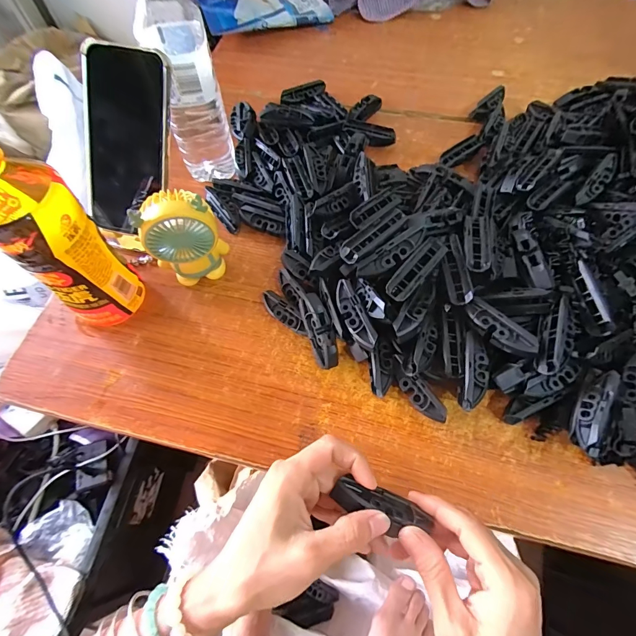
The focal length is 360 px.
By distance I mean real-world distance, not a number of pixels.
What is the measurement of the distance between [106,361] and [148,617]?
8.79 inches

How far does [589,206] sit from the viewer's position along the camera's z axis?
0.421 metres

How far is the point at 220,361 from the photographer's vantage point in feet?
1.169

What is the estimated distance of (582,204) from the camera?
16.58 inches

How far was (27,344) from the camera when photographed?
36.3cm

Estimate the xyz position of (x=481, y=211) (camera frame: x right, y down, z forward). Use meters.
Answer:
(0.172, -0.111, 0.379)

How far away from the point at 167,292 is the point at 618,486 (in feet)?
1.492

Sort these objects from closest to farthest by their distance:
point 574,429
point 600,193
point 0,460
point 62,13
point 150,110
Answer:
point 574,429 < point 150,110 < point 600,193 < point 0,460 < point 62,13

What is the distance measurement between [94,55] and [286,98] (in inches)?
10.32

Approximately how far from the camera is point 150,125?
341 millimetres

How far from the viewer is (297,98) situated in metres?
0.530

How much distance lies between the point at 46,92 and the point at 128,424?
20.92 inches

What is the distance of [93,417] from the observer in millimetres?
335

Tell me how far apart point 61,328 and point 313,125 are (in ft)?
1.287

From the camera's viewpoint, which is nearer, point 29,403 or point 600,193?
point 29,403

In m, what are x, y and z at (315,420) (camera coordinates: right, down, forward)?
(-0.002, 0.093, 0.328)

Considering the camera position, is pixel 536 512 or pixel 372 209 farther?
pixel 372 209

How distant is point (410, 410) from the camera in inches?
13.08

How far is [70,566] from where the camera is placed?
523mm

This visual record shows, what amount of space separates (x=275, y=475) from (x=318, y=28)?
736 millimetres

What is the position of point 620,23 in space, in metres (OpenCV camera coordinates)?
(0.519, -0.507, 0.621)

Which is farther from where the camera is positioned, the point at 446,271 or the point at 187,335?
the point at 187,335

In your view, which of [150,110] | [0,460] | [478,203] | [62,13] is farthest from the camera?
[62,13]
